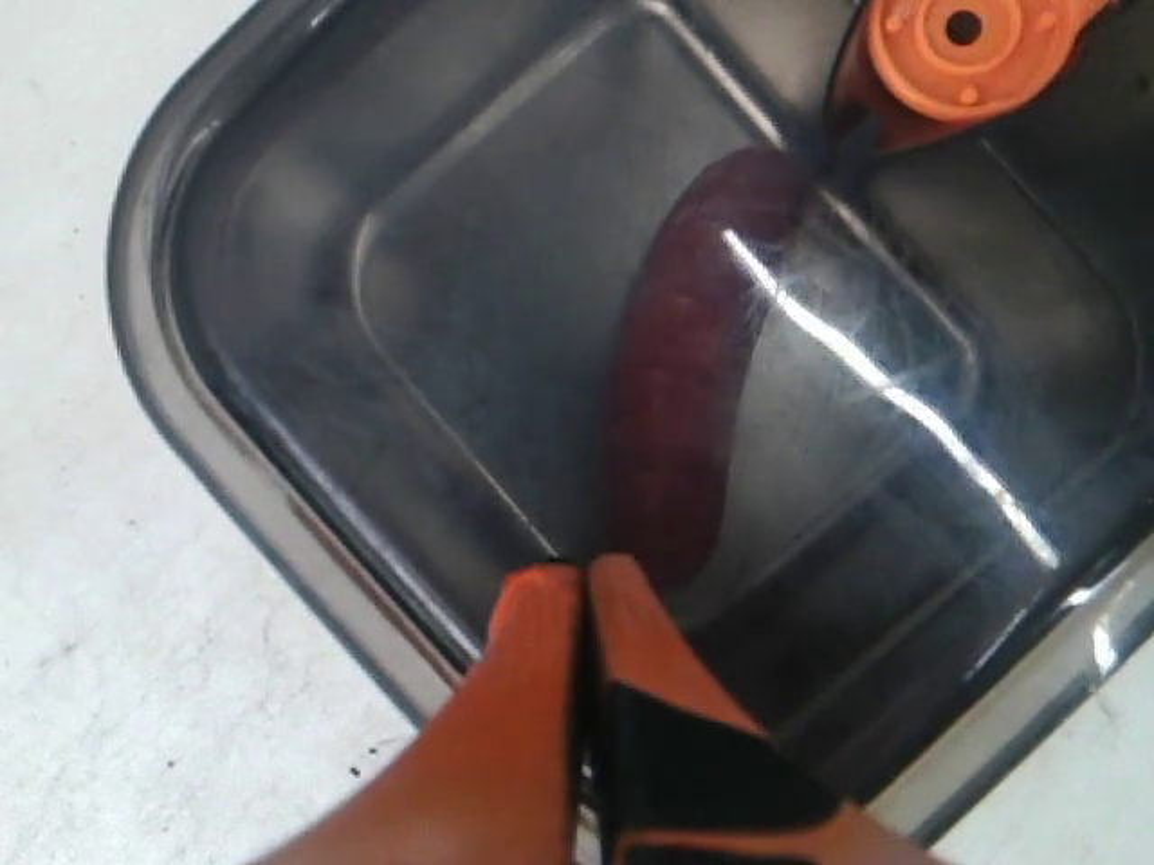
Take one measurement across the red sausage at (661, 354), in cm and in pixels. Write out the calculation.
Real span ≈ 2.8 cm
Opposite edges: (614, 341), (743, 377)
Span in pixels = √((743 − 614)² + (377 − 341)²) = 134 px
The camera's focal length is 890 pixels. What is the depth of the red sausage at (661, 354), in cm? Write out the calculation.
Depth = focal length × real span / span in pixels = 890 × 2.8 / 134 = 18.6 cm
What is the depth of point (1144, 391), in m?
0.186
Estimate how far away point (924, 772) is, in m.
0.129
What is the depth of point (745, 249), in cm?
17.9
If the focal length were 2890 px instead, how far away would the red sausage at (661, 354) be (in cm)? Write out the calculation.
Depth = focal length × real span / span in pixels = 2890 × 2.8 / 134 = 60.4 cm
